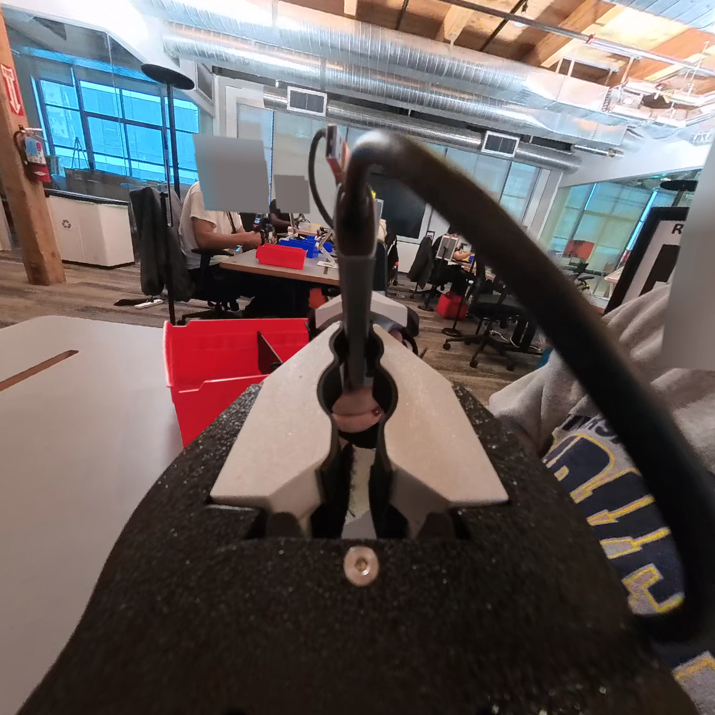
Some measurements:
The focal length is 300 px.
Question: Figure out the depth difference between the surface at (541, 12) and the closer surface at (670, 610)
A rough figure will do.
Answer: 3.3 m

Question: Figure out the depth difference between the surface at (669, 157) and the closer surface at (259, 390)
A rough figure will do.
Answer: 4.2 m

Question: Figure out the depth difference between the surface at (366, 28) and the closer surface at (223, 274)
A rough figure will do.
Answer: 1.5 m

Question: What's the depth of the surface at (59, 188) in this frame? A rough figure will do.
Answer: 3.9 m

